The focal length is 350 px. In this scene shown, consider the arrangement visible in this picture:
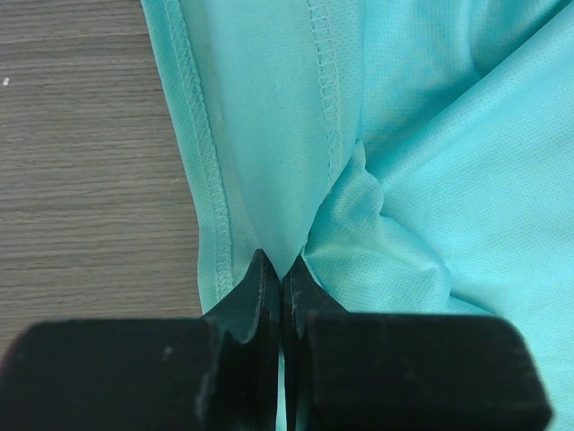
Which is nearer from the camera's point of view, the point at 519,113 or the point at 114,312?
the point at 519,113

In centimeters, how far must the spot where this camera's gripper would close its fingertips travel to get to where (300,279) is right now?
4.2

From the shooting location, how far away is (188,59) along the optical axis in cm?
14.1

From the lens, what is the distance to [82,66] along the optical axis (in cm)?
14.5

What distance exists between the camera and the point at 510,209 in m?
0.157

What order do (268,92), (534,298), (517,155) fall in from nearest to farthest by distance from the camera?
(268,92)
(517,155)
(534,298)

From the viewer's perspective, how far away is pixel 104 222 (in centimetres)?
16.6

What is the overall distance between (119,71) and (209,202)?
66 mm

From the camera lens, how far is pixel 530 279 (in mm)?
167

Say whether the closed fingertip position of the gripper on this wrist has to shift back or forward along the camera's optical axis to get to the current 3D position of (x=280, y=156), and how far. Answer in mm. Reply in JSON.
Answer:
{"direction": "back", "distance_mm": 18}

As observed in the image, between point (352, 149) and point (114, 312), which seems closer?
point (352, 149)

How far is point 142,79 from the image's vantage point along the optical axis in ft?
0.482

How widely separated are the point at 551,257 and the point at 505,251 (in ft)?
0.075

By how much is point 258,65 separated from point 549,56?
0.362 feet

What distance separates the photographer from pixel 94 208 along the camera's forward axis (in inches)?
6.45

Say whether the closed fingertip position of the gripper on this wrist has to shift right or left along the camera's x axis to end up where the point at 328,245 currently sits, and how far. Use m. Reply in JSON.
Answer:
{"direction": "right", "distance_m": 0.020}

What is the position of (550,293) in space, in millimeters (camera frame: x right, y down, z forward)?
(128, 37, 170)

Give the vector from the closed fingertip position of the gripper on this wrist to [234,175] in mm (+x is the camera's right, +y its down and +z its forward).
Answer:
(-20, -36, 2)

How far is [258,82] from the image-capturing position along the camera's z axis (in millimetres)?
128

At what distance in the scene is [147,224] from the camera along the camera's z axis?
167mm

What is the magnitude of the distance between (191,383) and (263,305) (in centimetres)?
5.8

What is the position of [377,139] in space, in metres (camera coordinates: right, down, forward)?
(0.038, -0.033, 0.150)

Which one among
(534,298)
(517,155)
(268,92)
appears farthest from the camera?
(534,298)

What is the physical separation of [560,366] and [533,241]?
7.7 centimetres

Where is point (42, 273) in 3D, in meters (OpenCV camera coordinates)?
(-0.122, 0.028, 0.174)

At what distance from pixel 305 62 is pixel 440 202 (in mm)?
83

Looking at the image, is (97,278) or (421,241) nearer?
(421,241)
